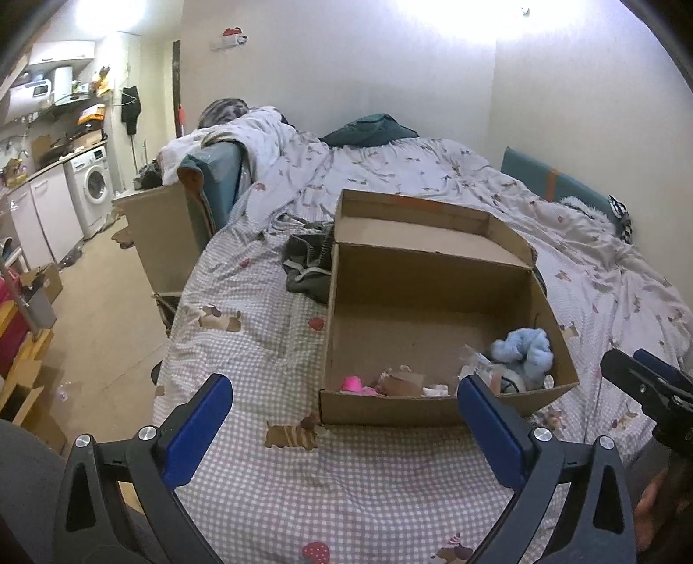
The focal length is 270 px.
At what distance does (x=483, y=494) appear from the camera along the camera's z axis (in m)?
0.18

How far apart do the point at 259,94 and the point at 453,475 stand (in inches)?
72.74

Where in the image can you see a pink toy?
(353, 385)

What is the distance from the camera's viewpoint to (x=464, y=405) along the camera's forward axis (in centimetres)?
10.0

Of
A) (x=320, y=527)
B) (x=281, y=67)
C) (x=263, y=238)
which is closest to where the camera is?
(x=320, y=527)

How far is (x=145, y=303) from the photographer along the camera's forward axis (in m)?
1.09

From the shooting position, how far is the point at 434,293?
1.204 feet

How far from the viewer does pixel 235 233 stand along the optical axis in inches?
20.37

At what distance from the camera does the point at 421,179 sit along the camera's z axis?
108.0 centimetres

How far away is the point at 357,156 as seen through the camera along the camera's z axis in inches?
51.04

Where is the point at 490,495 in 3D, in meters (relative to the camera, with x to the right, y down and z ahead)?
(0.143, 0.207, 0.173)

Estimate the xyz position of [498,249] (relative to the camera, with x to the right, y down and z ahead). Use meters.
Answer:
(0.249, -0.055, 0.391)

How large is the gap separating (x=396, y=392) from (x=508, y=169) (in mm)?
1648

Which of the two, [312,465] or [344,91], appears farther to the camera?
[344,91]

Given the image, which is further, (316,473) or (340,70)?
(340,70)

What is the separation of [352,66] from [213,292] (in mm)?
1603

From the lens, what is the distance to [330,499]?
7.05 inches

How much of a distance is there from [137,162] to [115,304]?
231.9cm
